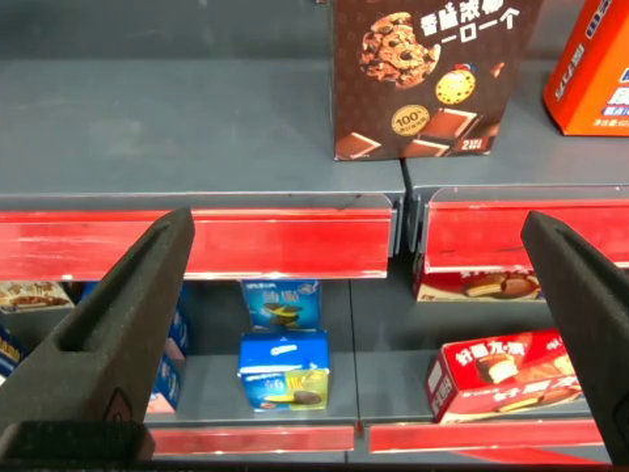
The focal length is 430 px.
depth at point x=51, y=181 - 9.1 in
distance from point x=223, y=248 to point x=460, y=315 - 17.1 in
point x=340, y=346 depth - 21.7 in
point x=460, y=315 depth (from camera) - 22.4 in
